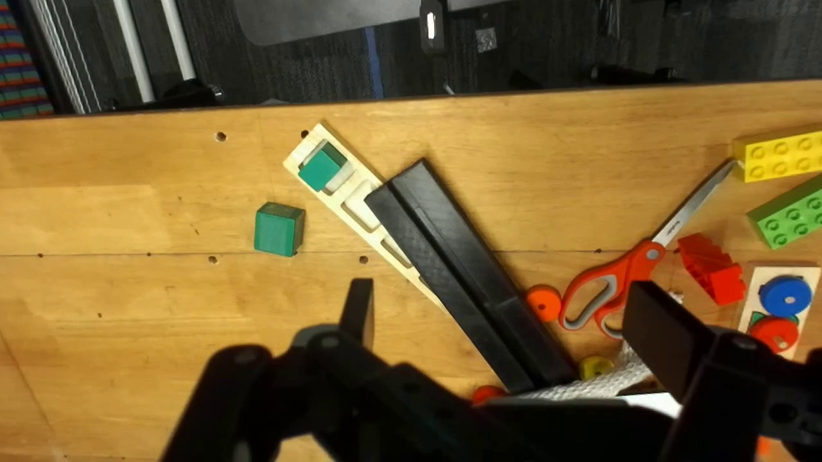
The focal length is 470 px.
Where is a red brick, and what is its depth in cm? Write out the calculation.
Position in the image: (712, 269)
Opposite edges: (685, 237), (741, 300)
Size in pixels = √((741 - 685)² + (300 - 237)²) = 84 px
Real size ≈ 6.7 cm
Distance from the camera = focal length · real size / size in pixels = 470 · 6.7 / 84 = 37.5 cm
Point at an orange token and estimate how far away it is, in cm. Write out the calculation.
Position in the image: (544, 304)
Opposite edges: (533, 310), (559, 292)
Size in pixels = √((559 - 533)² + (310 - 292)²) = 32 px
Real size ≈ 2.9 cm
Distance from the camera = focal length · real size / size in pixels = 470 · 2.9 / 32 = 42.6 cm
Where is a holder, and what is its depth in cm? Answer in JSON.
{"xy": [763, 275], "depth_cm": 41.2}
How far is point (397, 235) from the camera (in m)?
0.426
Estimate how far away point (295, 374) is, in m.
0.111
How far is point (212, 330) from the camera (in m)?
0.525
